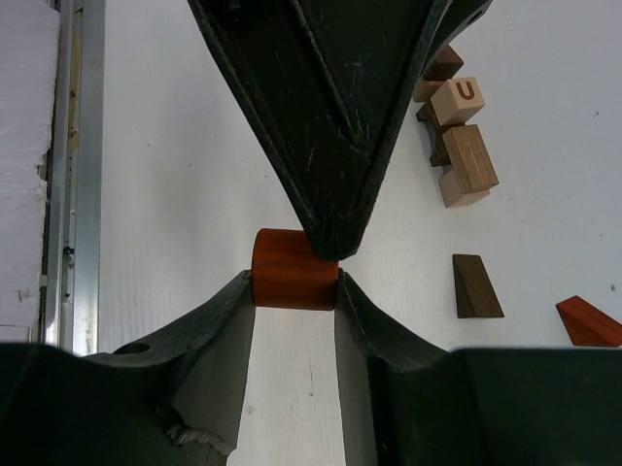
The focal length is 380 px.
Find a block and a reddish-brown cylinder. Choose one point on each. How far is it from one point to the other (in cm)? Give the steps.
Block: at (457, 101), depth: about 32.7 cm
Reddish-brown cylinder: at (290, 279), depth: about 13.0 cm
Offset across the image: about 18.8 cm
Depth offset = 32.7 - 13.0 = 19.7 cm
Straight-line distance = sqrt(offset across the image^2 + depth offset^2) = sqrt(18.8^2 + 19.7^2) = 27.2 cm
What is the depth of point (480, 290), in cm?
33.5
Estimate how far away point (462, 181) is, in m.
0.336
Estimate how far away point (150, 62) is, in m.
0.340
